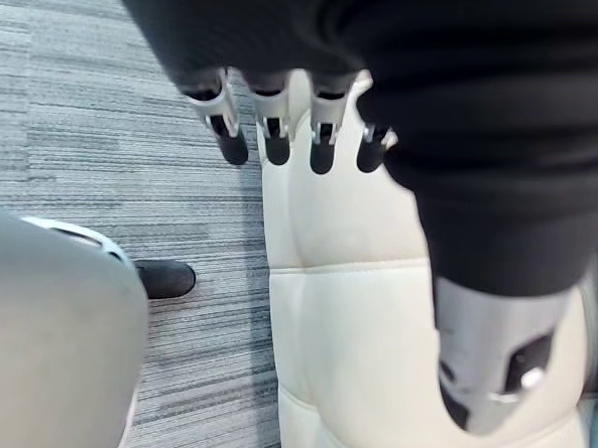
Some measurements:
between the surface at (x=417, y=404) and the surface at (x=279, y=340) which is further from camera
The surface at (x=279, y=340).
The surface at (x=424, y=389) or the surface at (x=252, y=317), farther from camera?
The surface at (x=252, y=317).
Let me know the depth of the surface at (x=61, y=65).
530 mm.
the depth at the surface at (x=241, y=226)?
590 mm.
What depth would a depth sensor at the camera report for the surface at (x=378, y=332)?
269 mm.
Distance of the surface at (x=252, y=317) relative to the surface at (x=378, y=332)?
351 mm.
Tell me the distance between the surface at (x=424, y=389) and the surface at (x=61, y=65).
707 mm.
